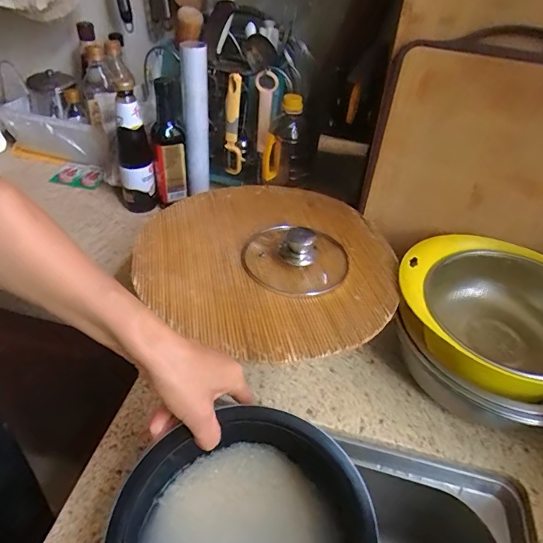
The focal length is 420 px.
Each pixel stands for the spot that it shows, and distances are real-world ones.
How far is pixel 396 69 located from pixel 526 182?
0.828 ft

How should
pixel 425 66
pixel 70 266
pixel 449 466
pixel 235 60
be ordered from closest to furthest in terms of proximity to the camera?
pixel 70 266 → pixel 449 466 → pixel 425 66 → pixel 235 60

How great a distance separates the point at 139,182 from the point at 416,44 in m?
0.526

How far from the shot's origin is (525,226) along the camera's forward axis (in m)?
0.641

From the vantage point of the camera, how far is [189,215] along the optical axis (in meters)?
0.641

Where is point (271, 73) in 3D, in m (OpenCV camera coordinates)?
(-0.001, -0.350, 0.742)

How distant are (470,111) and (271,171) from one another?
1.145 feet

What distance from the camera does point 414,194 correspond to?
662 millimetres

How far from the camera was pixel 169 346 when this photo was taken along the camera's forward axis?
0.354 m

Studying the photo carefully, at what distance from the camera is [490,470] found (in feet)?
1.648

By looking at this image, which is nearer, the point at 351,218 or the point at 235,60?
the point at 351,218

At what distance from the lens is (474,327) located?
1.977 ft

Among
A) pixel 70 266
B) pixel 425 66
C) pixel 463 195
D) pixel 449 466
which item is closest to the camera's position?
pixel 70 266

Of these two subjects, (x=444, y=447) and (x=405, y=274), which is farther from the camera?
(x=405, y=274)

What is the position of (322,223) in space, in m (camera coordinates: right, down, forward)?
(0.080, -0.076, 0.658)

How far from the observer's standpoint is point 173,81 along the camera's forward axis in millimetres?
760

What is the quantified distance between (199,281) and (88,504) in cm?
27.0

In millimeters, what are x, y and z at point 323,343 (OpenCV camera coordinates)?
(58, 81, 471)

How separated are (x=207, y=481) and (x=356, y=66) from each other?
78.6cm

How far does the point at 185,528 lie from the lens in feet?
1.412

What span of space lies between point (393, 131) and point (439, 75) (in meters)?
0.094

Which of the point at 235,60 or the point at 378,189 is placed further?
the point at 235,60

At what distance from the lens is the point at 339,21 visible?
87.7 centimetres
